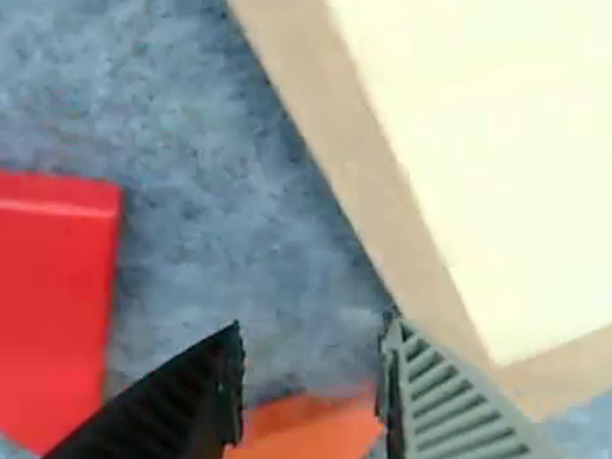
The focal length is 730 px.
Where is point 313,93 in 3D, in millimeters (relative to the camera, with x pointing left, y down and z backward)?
(-1, -18, -97)

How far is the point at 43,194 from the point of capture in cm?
10.2

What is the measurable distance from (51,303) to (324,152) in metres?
0.048

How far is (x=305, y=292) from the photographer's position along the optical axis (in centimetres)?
12.8

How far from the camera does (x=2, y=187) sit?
0.333 feet

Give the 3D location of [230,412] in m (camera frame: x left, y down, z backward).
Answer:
(0.012, 0.030, -0.120)

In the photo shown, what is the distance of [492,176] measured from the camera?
0.379 ft

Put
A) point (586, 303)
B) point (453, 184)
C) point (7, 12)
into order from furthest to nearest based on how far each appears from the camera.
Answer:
point (586, 303), point (453, 184), point (7, 12)

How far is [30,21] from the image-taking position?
0.093 m

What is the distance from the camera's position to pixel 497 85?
0.106 meters

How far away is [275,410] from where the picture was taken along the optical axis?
143mm

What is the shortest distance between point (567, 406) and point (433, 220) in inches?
2.03

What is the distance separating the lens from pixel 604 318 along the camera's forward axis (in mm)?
139

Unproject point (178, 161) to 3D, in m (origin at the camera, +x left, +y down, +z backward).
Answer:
(0.019, -0.010, -0.108)

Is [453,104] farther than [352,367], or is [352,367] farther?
[352,367]

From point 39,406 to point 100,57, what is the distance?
64 mm

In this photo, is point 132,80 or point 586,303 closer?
point 132,80

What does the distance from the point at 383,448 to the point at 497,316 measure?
0.134 feet

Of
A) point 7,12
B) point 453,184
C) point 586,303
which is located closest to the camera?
point 7,12

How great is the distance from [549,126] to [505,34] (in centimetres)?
1.7

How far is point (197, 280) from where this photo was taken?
0.123 metres

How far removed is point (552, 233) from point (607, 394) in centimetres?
5.2

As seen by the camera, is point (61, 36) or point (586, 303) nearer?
point (61, 36)
